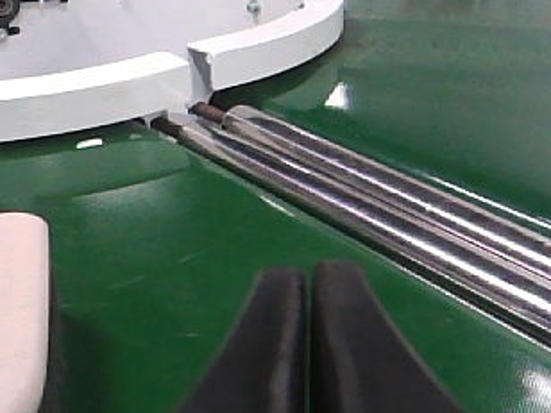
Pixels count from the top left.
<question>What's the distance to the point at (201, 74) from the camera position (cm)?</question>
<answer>Approximately 68.8 centimetres.</answer>
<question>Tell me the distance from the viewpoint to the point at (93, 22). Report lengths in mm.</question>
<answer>Approximately 1136 millimetres.</answer>
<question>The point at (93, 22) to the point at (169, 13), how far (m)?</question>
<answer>Approximately 0.101 metres.</answer>
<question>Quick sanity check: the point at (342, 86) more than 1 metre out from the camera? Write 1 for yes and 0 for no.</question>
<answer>0</answer>
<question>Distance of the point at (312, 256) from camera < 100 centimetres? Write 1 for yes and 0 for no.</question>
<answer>1</answer>
